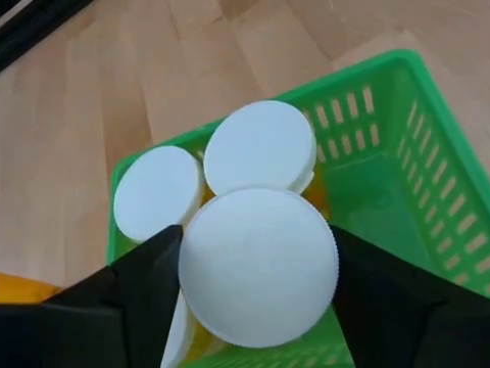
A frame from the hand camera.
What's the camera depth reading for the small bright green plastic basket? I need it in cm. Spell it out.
fifteen centimetres
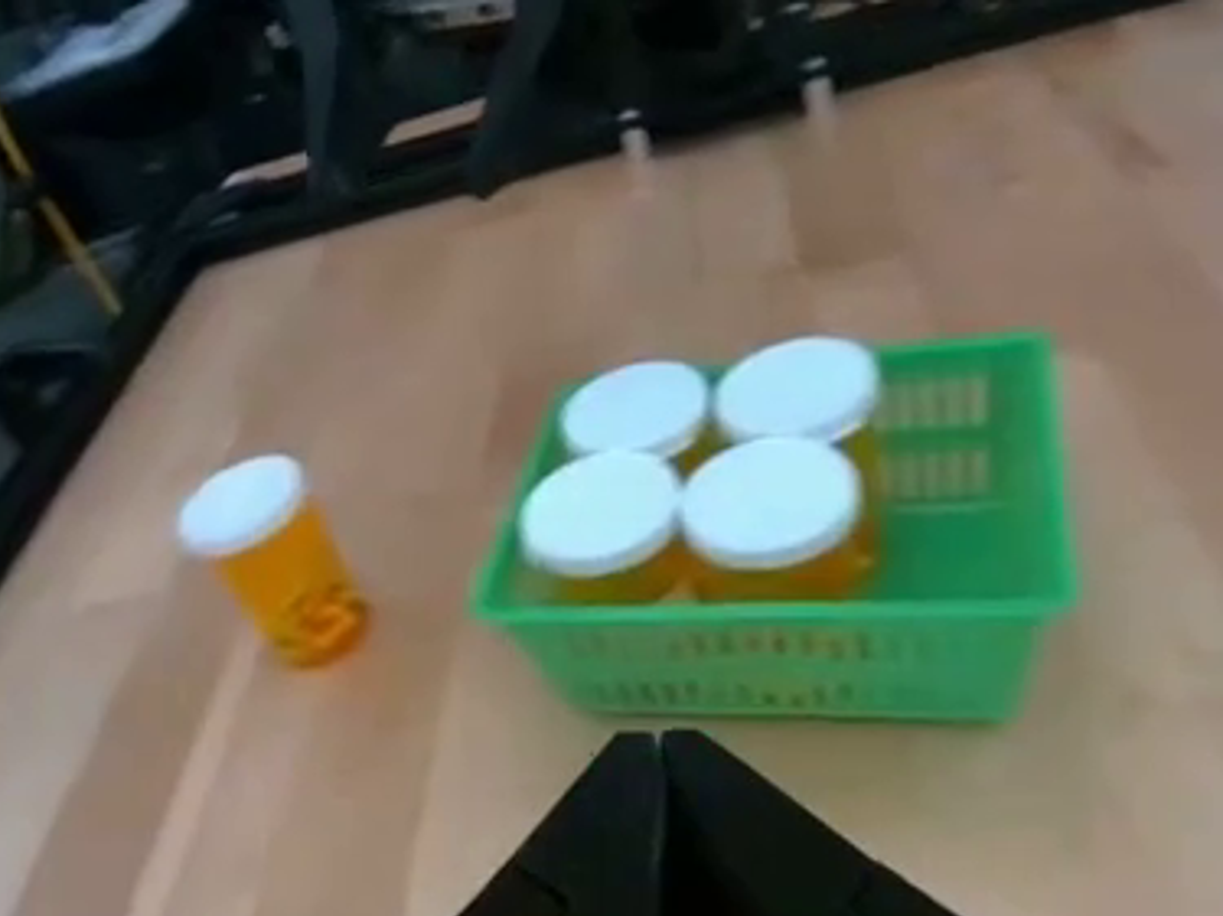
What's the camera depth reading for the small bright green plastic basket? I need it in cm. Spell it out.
twenty-six centimetres
